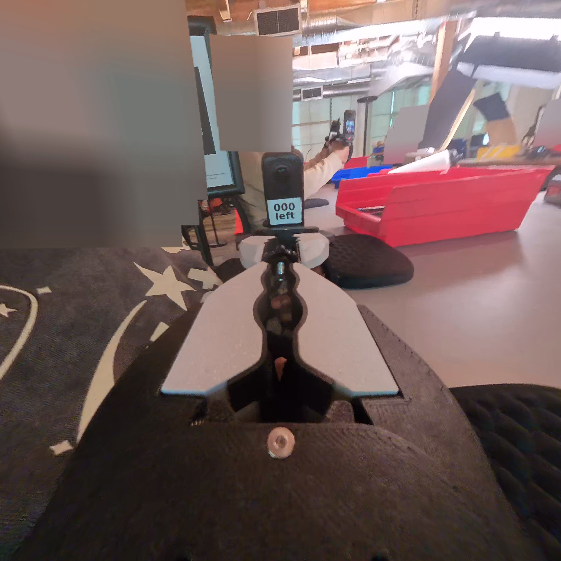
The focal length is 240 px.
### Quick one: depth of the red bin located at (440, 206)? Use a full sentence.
The red bin located at (440, 206) lies at roughly 383 mm from the camera.

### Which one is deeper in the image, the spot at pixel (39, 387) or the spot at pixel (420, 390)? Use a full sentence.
Given the spot at pixel (420, 390) and the spot at pixel (39, 387), the farther one from the lens is the spot at pixel (39, 387).

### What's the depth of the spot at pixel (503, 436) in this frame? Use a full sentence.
The depth at the spot at pixel (503, 436) is 120 mm.

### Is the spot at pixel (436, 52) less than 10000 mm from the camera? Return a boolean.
true

